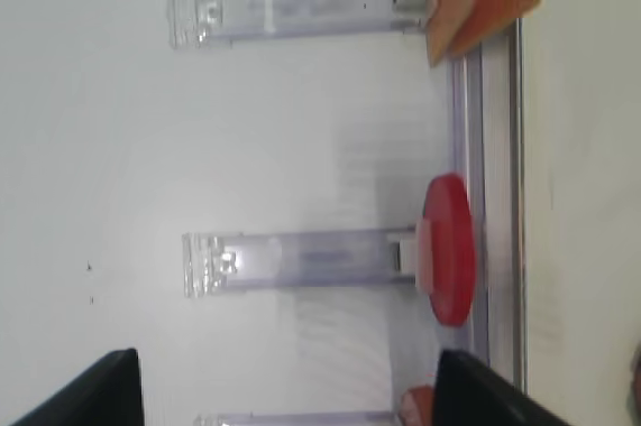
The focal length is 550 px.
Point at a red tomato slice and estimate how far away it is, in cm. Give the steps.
Location: (450, 264)
Opposite edges: (446, 174), (446, 325)
Span in the image = 325 − 174 = 151 px
Physical span ≈ 7.8 cm
Depth = focal length × physical span ÷ span in the image = 550 × 7.8 ÷ 151 = 28.4 cm
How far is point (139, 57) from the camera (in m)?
0.34
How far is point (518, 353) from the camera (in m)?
0.34
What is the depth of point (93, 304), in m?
0.35
